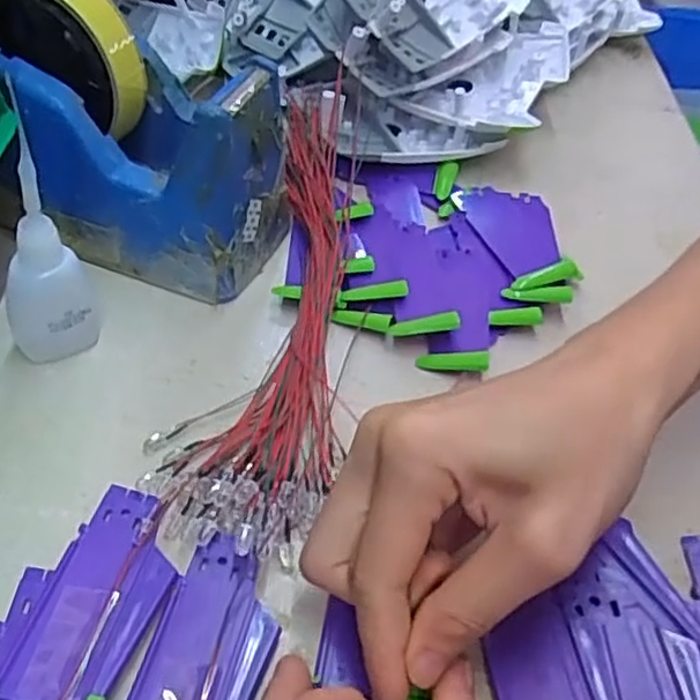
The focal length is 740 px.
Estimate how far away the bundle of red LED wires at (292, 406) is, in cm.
34.6
